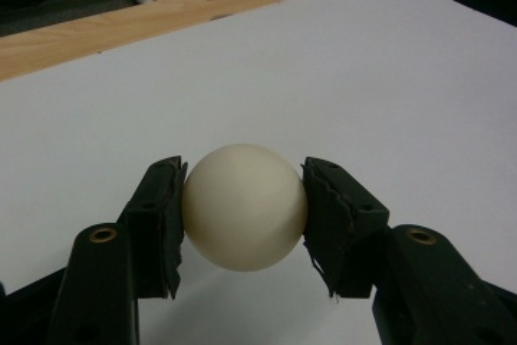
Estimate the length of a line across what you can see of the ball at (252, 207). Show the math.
True size ~ 3.5 cm
Endpoints: (183, 207), (306, 207)
Apparent size = 306 - 183 = 123 px
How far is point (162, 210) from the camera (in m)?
0.075
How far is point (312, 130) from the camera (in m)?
0.209
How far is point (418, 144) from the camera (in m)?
0.210
